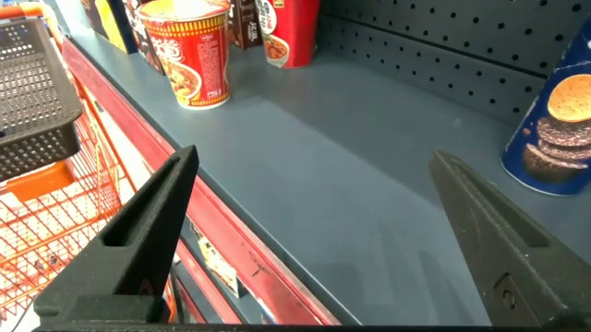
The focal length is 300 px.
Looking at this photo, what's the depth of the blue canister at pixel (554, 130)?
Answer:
24.2 cm
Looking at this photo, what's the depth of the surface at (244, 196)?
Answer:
28.8 cm
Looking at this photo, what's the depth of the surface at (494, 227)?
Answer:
8.3 cm
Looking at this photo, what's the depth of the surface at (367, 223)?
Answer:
26.4 cm
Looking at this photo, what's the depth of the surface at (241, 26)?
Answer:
50.2 cm
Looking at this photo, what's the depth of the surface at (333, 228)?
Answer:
26.1 cm
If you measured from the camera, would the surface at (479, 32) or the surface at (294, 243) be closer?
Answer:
the surface at (294, 243)
